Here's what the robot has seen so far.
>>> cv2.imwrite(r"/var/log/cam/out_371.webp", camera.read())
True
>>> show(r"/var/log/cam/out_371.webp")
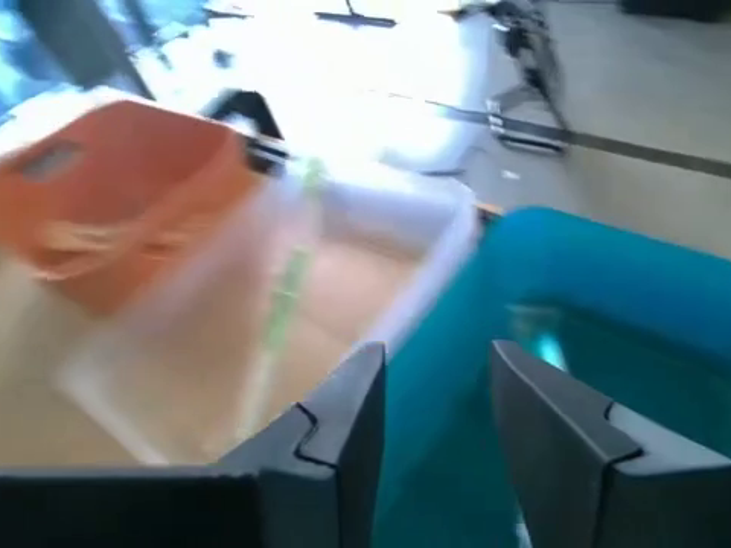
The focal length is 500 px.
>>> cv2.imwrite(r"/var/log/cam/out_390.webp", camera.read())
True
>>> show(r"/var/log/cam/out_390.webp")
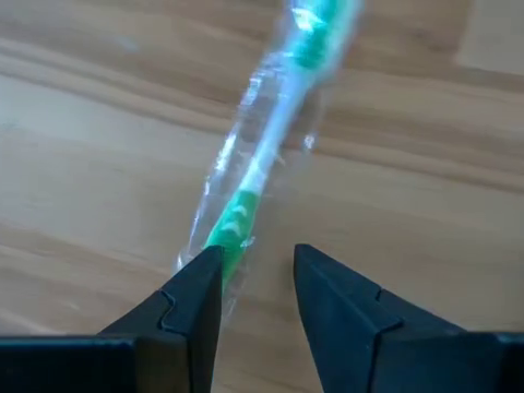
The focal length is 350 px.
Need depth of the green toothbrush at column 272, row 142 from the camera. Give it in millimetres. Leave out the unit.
98
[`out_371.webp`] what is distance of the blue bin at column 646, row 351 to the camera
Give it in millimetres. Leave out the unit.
233
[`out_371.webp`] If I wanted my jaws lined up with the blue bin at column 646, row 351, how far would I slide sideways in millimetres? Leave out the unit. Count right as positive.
106
